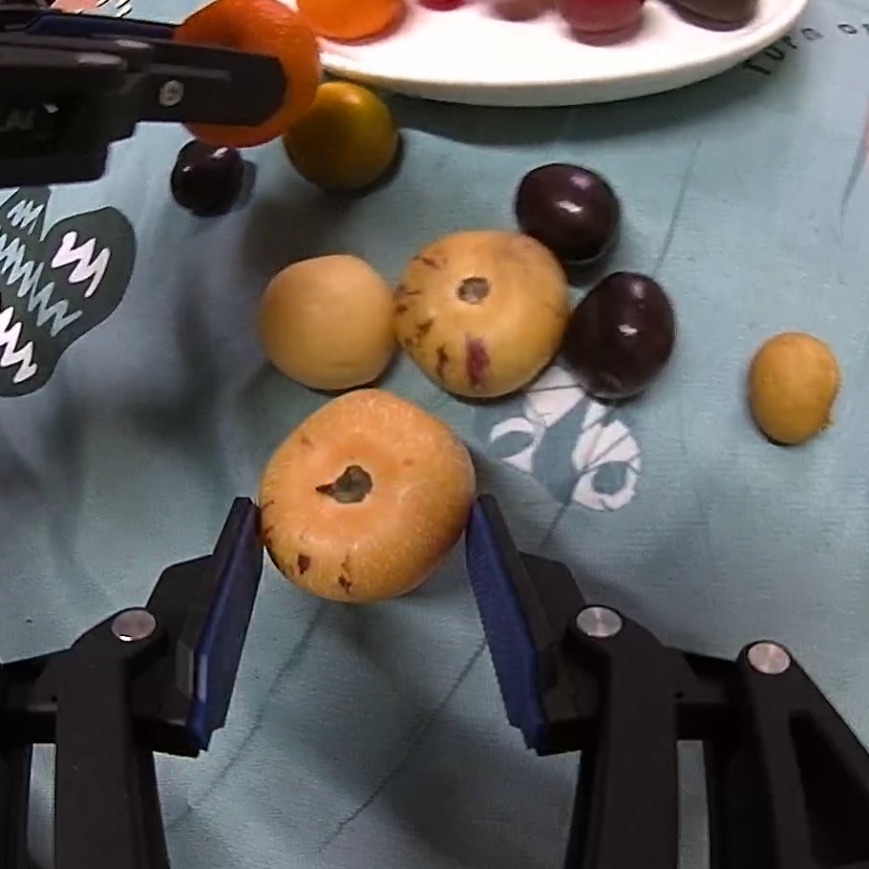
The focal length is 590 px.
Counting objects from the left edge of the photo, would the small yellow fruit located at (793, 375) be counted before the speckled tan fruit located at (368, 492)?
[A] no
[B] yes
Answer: [A]
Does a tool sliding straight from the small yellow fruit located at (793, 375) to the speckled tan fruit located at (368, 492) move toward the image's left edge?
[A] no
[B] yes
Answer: [B]
